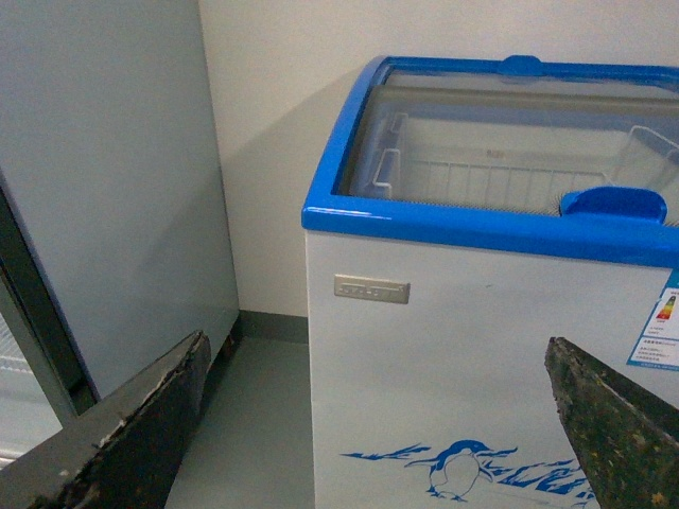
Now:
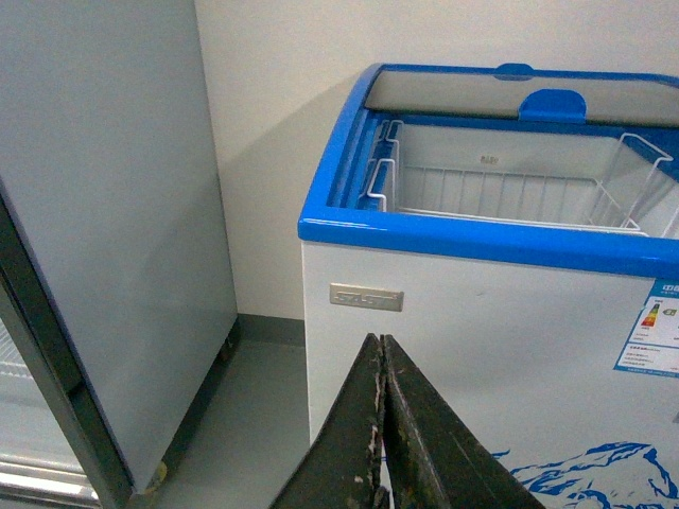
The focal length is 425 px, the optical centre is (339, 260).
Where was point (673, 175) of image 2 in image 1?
out of view
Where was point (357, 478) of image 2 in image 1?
on the gripper
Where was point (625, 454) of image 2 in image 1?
hidden
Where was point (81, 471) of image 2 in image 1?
hidden
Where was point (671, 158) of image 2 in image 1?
out of view
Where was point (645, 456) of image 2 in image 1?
hidden
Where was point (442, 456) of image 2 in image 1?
on the gripper
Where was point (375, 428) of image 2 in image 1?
on the gripper
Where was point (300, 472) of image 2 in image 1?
on the gripper
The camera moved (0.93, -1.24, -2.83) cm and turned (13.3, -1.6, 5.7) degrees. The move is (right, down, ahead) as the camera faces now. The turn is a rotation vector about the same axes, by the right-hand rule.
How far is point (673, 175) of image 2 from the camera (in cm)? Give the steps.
In image 1: out of view, so can't triangulate
Estimated depth ≈ 61.1 cm
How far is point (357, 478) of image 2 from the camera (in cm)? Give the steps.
In image 1: it moves with the camera, so can't triangulate
Estimated depth ≈ 6.0 cm
